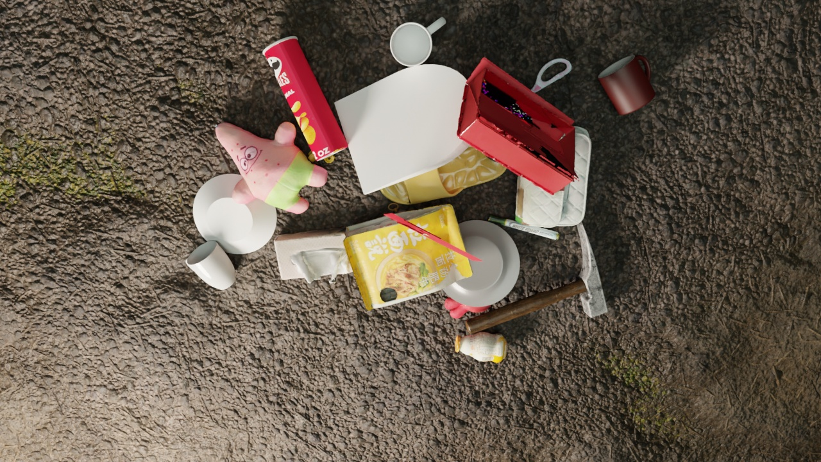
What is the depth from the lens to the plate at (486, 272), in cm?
120.7
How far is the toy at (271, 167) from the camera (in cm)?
114.5
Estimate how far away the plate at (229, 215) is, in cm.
120.9
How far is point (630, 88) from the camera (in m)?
1.06
